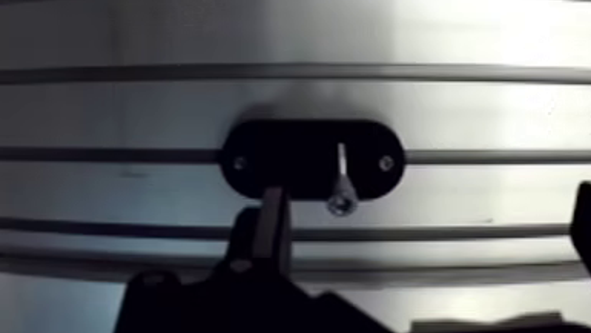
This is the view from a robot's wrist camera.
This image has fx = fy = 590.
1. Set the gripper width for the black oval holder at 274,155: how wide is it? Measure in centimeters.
4.4 centimeters
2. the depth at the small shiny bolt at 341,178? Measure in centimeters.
30.0 centimeters
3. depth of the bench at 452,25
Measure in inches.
12.5 inches
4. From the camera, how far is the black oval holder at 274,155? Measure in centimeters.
32.5 centimeters
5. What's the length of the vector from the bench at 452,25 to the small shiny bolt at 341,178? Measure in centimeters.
10.5 centimeters
